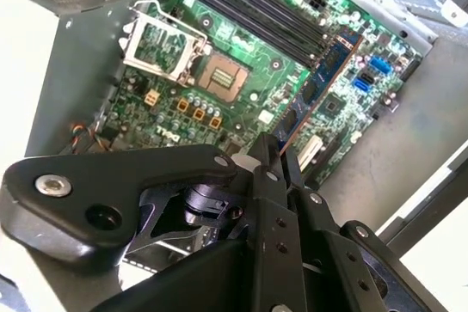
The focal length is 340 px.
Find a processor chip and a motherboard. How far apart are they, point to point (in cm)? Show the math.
Processor chip: at (224, 77), depth ≈ 33.5 cm
Motherboard: at (241, 50), depth ≈ 32.2 cm
Gap across the image ≈ 2.9 cm
Depth gap = 33.5 - 32.2 = 1.3 cm
Straight-line distance = sqrt(gap across the image^2 + depth gap^2) = sqrt(2.9^2 + 1.3^2) = 3.2 cm
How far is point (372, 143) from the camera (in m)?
0.348
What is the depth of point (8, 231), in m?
0.066
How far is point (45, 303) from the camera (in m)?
0.063
